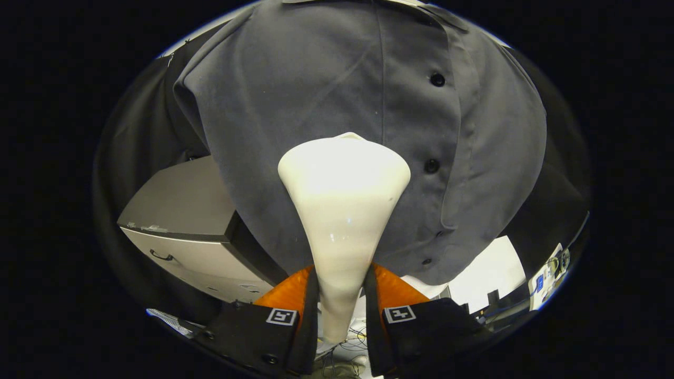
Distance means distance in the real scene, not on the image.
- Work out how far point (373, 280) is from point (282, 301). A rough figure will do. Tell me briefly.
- The distance is about 7 cm.
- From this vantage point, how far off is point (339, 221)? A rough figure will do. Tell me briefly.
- That's 12 cm.
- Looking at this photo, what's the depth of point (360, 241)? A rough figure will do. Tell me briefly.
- Roughly 12 cm from the viewpoint.
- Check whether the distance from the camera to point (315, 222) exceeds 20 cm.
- No
